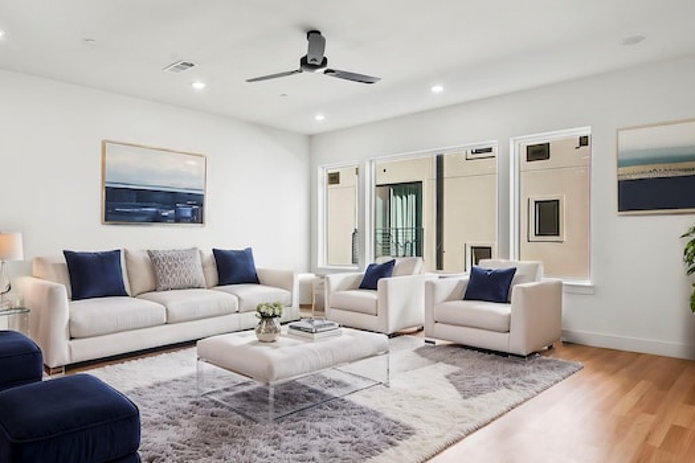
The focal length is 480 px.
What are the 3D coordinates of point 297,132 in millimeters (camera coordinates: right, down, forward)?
(-791, -1535, 7377)

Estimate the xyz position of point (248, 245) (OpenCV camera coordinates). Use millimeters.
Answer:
(-1396, 193, 6608)

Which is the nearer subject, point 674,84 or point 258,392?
point 258,392

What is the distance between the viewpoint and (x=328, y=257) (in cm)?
762

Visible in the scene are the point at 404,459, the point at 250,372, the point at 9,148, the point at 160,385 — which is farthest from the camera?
the point at 9,148

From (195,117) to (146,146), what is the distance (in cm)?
81

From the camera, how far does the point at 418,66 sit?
4.58 meters

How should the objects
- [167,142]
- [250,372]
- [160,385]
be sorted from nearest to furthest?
1. [250,372]
2. [160,385]
3. [167,142]

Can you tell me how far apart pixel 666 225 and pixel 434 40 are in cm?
271

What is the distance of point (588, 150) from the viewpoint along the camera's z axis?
16.9ft

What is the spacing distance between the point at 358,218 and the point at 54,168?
157 inches

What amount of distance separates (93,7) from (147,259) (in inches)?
103

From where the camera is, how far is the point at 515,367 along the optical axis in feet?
13.0

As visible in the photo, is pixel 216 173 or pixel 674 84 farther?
pixel 216 173

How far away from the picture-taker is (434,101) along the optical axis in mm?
5778

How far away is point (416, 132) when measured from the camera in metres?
6.34

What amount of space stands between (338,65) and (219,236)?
288 centimetres

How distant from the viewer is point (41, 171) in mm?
4633

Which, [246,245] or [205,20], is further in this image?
[246,245]

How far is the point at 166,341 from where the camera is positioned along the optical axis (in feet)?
14.1

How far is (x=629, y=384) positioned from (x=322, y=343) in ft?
7.64

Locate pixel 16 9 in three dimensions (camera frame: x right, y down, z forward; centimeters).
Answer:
(-234, -157, 323)

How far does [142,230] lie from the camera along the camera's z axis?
5.44 metres
